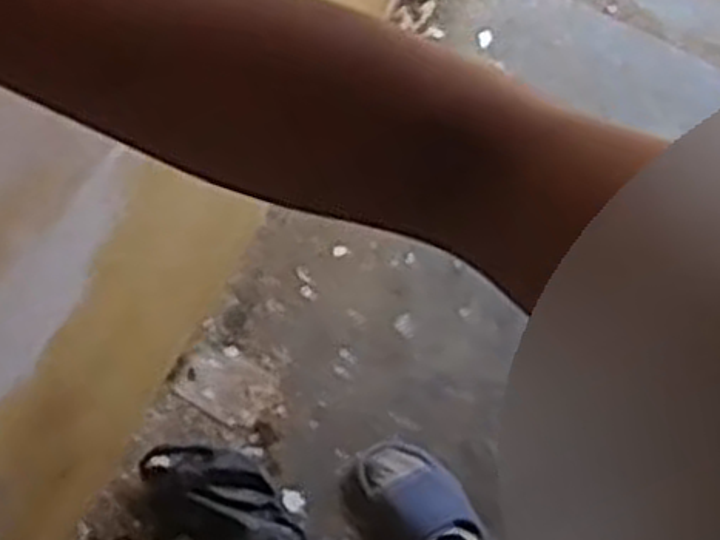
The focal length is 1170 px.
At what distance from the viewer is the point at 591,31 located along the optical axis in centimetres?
184.7

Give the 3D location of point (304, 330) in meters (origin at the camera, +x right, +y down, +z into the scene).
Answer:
(-0.077, 0.085, 1.633)

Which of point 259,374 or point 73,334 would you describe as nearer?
point 73,334

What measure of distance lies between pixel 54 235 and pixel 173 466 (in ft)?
1.95

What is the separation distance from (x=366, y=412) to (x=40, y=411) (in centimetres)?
56.5

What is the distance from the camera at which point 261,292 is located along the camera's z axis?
163.7 centimetres

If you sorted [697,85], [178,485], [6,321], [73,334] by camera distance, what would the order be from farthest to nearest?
[697,85] > [178,485] > [73,334] > [6,321]

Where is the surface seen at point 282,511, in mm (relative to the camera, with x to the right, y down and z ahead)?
(-102, 317, 1552)

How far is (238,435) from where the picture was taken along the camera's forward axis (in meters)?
1.63

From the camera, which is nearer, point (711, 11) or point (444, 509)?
point (444, 509)

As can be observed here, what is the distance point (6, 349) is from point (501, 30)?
107.3 centimetres

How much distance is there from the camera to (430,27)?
6.096ft

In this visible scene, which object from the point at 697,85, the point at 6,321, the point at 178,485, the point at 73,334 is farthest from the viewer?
the point at 697,85

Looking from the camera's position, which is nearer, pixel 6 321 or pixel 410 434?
pixel 6 321

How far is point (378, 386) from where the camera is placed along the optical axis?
161.7 centimetres

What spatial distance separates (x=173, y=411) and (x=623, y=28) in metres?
0.91

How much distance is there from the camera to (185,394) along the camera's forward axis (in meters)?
1.64

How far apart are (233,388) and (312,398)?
113mm

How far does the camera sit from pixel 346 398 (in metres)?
1.62

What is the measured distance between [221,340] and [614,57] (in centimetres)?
75.8

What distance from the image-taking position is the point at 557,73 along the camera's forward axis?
1.81 metres

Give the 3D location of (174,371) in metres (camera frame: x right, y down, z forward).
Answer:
(-0.258, 0.141, 1.636)

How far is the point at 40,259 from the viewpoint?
1018mm
